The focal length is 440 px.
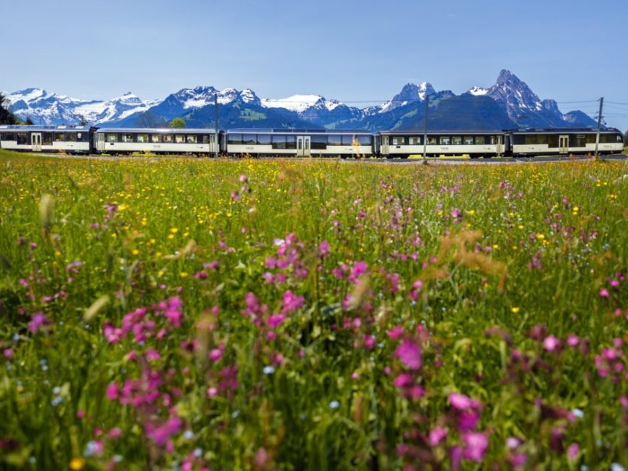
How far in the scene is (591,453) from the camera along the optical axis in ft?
4.83

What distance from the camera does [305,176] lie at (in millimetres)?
9936

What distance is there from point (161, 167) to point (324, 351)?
1338cm

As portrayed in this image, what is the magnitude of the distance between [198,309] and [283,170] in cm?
274

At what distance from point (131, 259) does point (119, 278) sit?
38 cm

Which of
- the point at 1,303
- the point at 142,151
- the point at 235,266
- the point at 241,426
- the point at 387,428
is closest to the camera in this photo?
the point at 241,426

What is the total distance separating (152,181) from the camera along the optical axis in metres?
9.69

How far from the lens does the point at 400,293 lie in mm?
2716

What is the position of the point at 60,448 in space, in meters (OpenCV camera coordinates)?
(-0.95, 0.80, 1.65)

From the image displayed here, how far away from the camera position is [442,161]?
35798mm

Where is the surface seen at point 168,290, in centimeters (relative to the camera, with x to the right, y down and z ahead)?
(-96, 36, 291)

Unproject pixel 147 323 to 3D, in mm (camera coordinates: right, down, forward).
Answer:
(-714, 377, 1885)

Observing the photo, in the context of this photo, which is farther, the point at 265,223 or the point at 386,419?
the point at 265,223

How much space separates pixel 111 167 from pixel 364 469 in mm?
14979

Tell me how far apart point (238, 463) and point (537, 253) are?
8.83ft

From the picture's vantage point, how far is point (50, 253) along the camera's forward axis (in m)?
3.76

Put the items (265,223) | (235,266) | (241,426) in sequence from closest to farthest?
(241,426) → (235,266) → (265,223)

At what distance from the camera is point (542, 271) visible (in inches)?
126

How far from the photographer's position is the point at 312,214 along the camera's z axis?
4.91 meters

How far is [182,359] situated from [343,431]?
79cm

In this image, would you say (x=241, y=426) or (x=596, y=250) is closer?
(x=241, y=426)

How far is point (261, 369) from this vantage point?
1907 millimetres

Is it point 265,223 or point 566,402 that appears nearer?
point 566,402
